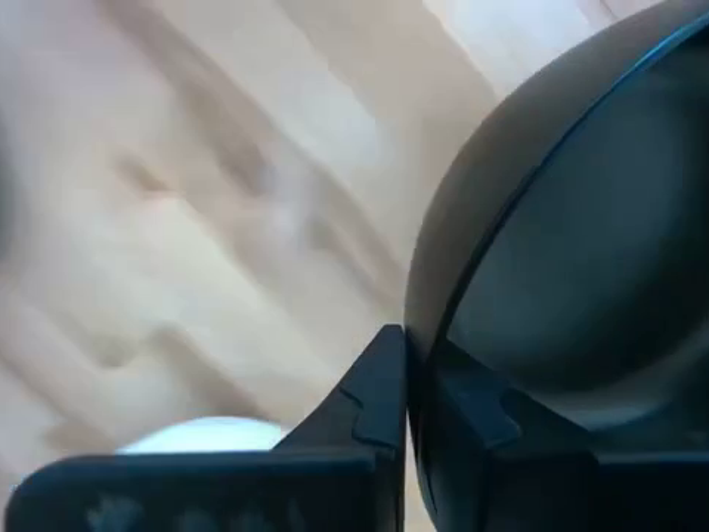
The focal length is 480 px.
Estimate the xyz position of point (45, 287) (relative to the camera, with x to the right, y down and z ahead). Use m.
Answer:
(-0.153, 0.011, 0.243)

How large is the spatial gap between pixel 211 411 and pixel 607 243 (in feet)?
0.663

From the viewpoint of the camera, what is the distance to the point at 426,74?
200 millimetres

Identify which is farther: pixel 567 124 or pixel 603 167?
pixel 603 167

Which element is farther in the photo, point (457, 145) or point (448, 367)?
point (457, 145)

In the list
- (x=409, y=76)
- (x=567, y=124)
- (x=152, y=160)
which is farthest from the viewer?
(x=152, y=160)

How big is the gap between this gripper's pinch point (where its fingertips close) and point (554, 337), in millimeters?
53

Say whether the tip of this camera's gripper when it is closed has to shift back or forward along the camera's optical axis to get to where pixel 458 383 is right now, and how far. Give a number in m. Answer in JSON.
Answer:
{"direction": "back", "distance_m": 0.032}

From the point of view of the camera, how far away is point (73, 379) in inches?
9.97

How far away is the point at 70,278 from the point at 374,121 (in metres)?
0.166

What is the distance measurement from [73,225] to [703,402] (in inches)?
10.36

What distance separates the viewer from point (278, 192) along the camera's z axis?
0.219 m

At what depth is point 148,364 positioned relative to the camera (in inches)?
9.71

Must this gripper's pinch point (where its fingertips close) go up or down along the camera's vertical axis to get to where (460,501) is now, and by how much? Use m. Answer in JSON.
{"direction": "down", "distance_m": 0.018}

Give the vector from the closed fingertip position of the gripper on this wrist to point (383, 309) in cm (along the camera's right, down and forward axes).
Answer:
(-0.1, 0.2, 11.7)

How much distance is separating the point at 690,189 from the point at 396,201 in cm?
11.3

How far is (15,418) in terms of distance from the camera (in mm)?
263

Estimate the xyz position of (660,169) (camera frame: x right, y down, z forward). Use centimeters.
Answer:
(8.2, -2.6, 12.5)

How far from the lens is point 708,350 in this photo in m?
0.142

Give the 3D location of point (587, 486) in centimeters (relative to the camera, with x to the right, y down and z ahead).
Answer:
(2.0, 1.9, 4.0)

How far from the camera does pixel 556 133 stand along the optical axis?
70 mm

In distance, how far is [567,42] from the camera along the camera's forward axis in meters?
0.191

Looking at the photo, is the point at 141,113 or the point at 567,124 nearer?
the point at 567,124

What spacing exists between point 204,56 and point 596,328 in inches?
7.39

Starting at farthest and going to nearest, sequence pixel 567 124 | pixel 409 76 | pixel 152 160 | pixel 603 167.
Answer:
pixel 152 160 > pixel 409 76 > pixel 603 167 > pixel 567 124

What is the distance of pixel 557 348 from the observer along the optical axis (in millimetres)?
140

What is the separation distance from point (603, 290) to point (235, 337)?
0.548 feet
